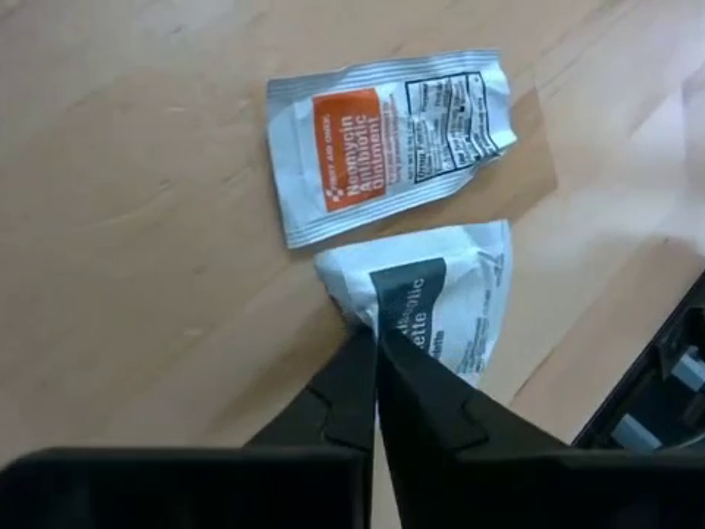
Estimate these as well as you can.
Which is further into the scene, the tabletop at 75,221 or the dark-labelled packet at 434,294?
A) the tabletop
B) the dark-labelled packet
B) the dark-labelled packet

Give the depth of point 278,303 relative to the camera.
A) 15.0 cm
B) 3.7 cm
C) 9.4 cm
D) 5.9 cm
C) 9.4 cm

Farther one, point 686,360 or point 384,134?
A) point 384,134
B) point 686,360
B) point 686,360

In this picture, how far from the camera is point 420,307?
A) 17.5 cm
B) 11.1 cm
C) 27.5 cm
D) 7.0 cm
B) 11.1 cm

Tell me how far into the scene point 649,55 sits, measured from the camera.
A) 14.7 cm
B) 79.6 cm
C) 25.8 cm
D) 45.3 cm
A) 14.7 cm

